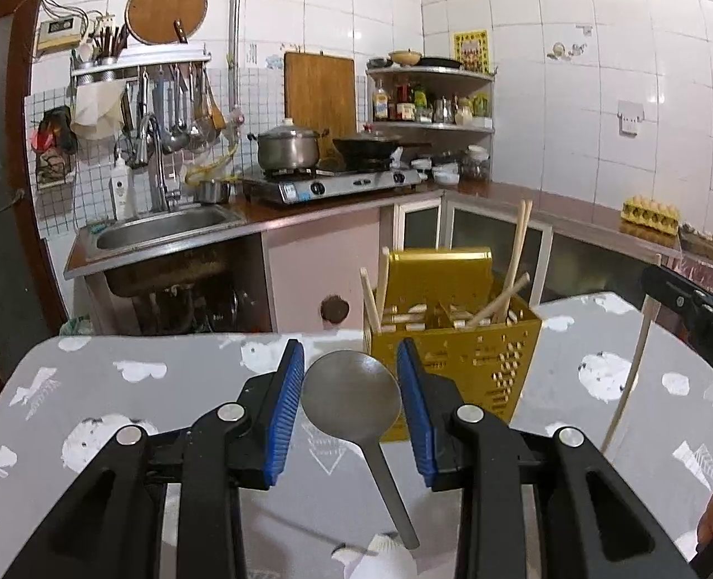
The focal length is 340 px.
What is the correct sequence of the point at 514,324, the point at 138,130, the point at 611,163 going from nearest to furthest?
the point at 514,324
the point at 138,130
the point at 611,163

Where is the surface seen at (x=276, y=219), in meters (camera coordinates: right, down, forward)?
(-0.248, -0.215, 1.040)

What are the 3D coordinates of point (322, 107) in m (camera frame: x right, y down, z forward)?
(-0.172, -0.932, 1.590)

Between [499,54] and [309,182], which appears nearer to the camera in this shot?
[309,182]

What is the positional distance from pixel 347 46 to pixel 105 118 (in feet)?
4.33

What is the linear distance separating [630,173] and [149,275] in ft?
6.90

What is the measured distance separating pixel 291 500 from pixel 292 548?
0.05 m

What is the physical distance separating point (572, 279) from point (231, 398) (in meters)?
1.35

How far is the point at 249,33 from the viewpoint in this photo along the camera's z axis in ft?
3.97

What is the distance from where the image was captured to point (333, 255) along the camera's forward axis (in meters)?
1.31

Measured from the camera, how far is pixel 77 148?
0.91 meters

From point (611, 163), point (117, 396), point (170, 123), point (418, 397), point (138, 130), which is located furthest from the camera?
point (611, 163)

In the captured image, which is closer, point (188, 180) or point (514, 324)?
point (514, 324)

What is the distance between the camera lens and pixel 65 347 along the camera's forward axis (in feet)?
1.24

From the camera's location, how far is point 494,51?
155.9 centimetres

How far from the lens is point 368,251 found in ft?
4.74

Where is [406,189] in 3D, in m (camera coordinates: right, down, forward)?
(0.222, -0.442, 1.480)

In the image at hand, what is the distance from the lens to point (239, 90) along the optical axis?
1306 millimetres

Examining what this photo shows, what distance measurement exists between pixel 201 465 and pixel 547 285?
1.50m

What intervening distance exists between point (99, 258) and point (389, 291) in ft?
2.76

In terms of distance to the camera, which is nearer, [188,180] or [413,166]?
[188,180]

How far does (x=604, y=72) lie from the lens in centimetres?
113.5

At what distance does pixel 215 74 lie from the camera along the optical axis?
119.9 cm
